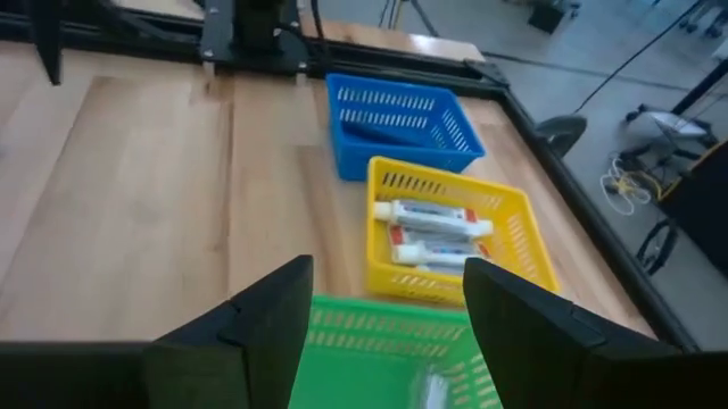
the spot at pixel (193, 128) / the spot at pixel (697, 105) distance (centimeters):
397
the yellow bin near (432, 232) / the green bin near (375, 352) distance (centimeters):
12
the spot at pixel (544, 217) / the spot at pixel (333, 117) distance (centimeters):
27
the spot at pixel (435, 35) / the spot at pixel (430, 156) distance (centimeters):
290
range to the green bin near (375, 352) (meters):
0.27
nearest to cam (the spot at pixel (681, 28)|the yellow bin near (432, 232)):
yellow bin near (432, 232)
